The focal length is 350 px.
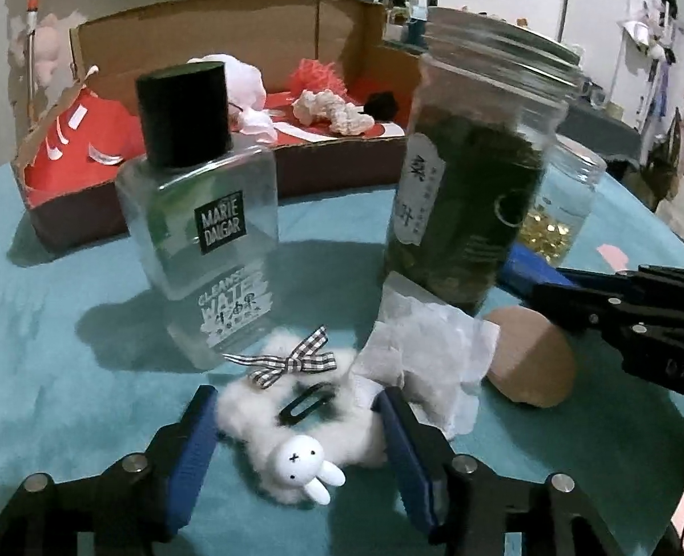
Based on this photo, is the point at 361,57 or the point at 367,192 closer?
the point at 367,192

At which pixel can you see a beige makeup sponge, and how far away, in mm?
[534,363], 136 mm

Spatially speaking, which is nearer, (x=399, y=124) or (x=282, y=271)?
(x=282, y=271)

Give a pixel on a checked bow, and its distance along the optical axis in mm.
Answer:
(289, 360), 119 mm

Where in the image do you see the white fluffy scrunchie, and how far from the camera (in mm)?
(300, 426), 106 mm

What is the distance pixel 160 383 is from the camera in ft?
0.382

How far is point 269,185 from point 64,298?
12.8 cm

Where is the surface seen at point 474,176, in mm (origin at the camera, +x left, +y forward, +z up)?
(-45, 109, 34)

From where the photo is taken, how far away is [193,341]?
113 mm

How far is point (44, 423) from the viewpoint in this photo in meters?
0.091

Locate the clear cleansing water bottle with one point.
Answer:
(203, 237)

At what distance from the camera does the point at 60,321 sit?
12.7 centimetres

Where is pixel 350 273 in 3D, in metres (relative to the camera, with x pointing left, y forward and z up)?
(-0.004, 0.175, 0.002)

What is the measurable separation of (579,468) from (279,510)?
0.123 metres

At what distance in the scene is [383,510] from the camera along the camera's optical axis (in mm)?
95

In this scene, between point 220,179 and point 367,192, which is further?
point 367,192

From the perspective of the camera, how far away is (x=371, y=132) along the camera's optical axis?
0.322m

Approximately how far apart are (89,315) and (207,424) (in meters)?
0.091

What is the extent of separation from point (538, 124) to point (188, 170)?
107mm

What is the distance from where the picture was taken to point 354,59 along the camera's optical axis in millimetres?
408

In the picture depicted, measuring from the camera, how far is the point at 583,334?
165mm
